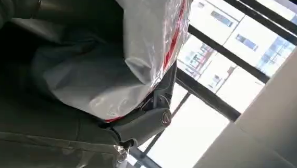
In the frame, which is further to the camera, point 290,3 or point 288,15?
point 288,15

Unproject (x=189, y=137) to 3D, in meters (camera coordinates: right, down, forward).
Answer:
(0.522, 0.680, 2.908)

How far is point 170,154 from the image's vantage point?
9.870ft

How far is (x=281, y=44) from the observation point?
2423 mm

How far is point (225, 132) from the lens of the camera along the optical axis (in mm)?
2453

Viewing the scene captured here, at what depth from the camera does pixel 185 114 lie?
289.5 centimetres

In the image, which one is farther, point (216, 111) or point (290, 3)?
point (216, 111)

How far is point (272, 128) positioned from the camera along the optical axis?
2.30 metres

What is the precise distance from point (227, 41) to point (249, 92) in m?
0.66

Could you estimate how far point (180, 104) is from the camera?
2.90 m

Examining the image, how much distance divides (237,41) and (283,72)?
0.63m

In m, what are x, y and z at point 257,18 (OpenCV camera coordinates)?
(1.214, -0.728, 2.451)

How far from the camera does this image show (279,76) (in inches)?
85.79

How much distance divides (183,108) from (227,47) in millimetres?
940

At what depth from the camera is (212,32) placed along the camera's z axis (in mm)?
2675

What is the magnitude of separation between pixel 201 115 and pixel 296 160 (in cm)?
105.6

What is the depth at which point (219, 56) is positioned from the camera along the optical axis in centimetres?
268.9

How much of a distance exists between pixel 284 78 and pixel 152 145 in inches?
70.47

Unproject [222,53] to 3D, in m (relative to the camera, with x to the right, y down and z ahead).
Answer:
(0.882, -0.363, 2.665)

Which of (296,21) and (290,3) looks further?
(296,21)

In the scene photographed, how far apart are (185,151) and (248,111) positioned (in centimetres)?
100.9
